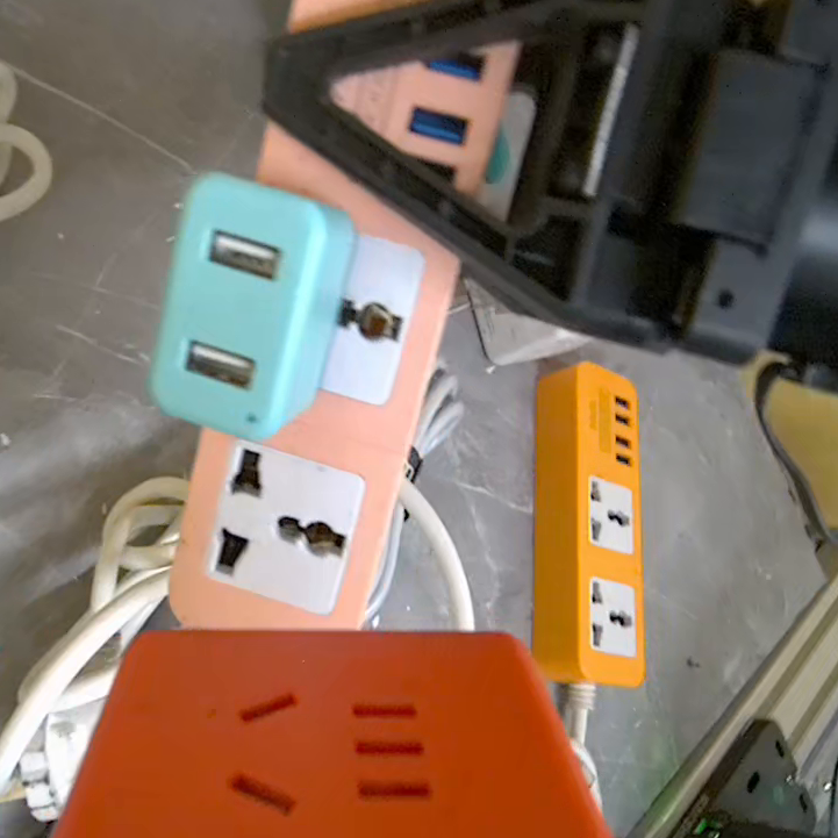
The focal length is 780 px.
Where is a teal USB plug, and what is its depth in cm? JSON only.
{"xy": [266, 246], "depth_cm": 14.1}
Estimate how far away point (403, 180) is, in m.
0.151
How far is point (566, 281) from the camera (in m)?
0.143
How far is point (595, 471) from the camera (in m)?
0.413
